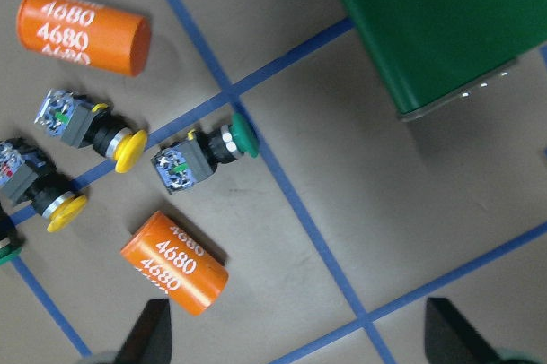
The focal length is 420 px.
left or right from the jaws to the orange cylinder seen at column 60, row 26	left
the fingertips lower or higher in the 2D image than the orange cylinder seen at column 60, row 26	lower
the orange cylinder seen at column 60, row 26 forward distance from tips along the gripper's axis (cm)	13.7
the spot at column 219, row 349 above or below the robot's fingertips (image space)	below
